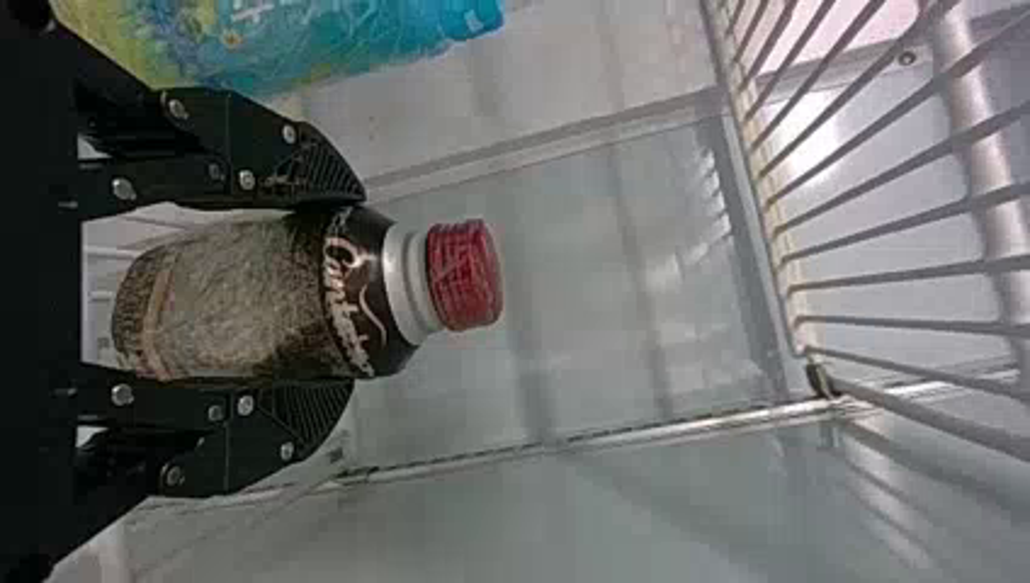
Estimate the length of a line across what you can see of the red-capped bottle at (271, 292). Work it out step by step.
Physical size ≈ 13.5 cm
Edge pixels: (120, 292), (501, 292)
Size in the image = 501 - 120 = 381 px
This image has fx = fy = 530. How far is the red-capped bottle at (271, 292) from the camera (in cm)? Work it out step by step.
Distance from the camera = focal length · physical size / size in the image = 530 · 13.5 / 381 = 18.8 cm
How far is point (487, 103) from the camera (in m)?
0.339
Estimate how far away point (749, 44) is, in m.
0.290
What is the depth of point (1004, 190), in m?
0.129
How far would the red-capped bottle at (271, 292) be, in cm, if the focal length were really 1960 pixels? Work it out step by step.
Distance from the camera = focal length · physical size / size in the image = 1960 · 13.5 / 381 = 69.4 cm
